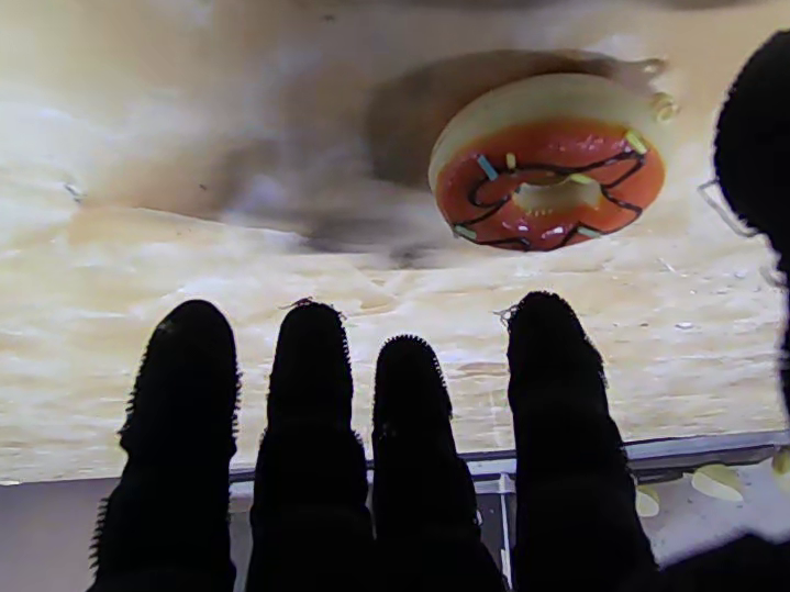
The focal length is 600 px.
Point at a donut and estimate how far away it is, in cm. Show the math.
Location: (548, 155)
Edge pixels: (435, 144), (664, 180)
Apparent span = √((664 - 435)² + (180 - 144)²) = 232 px
True span ≈ 4.7 cm
Depth = focal length × true span / apparent span = 600 × 4.7 / 232 = 12.2 cm
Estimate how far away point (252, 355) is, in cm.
25.5
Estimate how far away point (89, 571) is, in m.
0.523
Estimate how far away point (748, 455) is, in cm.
60.7
